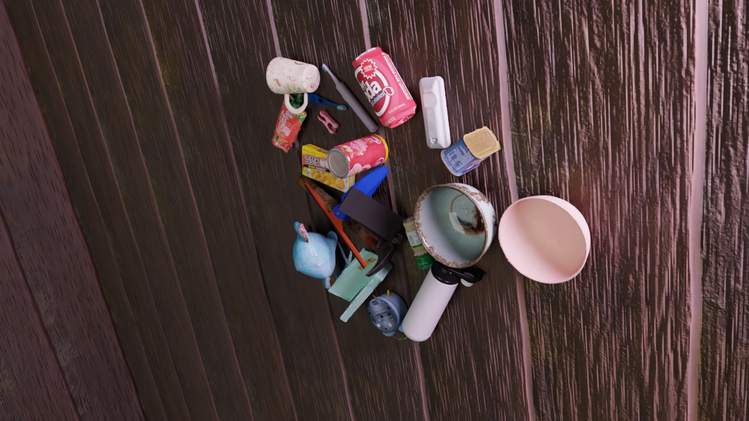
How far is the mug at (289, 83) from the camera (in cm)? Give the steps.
Edge pixels: (292, 59), (292, 113)
Physical span parallel to the image plane: about 12.0 cm
Apparent span = 113 - 59 = 54 px
Focal length: about 540 px
Distance from the camera = focal length * physical span / apparent span = 540 * 12.0 / 54 = 120.0 cm
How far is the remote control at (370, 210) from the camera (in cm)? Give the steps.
Edge pixels: (344, 197), (398, 232)
Physical span parallel to the image plane: about 13.5 cm
Apparent span = sqrt((398 - 344)^2 + (232 - 197)^2) = 64 px
Distance from the camera = focal length * physical span / apparent span = 540 * 13.5 / 64 = 113.9 cm
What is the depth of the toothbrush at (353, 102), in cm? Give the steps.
Edge pixels: (322, 64), (376, 131)
Physical span parallel to the image plane: about 18.2 cm
Apparent span = sqrt((376 - 322)^2 + (131 - 64)^2) = 86 px
Distance from the camera = focal length * physical span / apparent span = 540 * 18.2 / 86 = 114.3 cm
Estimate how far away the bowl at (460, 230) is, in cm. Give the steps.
Edge pixels: (455, 182), (455, 268)
Physical span parallel to the image plane: about 15.8 cm
Apparent span = 268 - 182 = 86 px
Distance from the camera = focal length * physical span / apparent span = 540 * 15.8 / 86 = 99.2 cm
